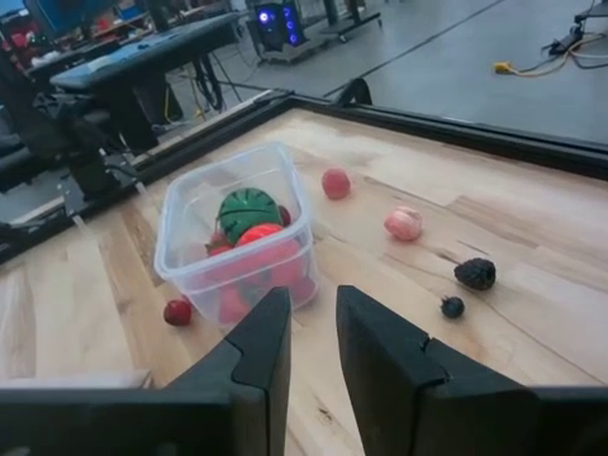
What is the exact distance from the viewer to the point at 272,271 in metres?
0.297

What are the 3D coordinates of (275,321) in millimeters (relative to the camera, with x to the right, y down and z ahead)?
(-6, 19, 82)

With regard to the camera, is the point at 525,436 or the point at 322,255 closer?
the point at 525,436

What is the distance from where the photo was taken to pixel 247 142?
0.688m

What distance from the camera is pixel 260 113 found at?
0.734 metres

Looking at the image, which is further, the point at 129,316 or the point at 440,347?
the point at 129,316

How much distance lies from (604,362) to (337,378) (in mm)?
152

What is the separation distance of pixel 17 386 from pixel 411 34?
4307 mm

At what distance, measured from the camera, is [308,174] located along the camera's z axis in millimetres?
528

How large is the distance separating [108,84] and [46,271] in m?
0.582

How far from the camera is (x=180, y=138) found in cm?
76.6

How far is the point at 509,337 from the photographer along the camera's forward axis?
26.8cm

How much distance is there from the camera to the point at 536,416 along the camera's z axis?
3.7cm

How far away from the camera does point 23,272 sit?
0.542 metres

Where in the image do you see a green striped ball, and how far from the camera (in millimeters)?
(246, 208), 376 millimeters

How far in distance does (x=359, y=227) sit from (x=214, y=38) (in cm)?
90.6

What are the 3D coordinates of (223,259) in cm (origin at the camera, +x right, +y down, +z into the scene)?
(-5.5, 2.1, 27.6)

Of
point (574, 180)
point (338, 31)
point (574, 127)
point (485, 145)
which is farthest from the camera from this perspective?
point (338, 31)
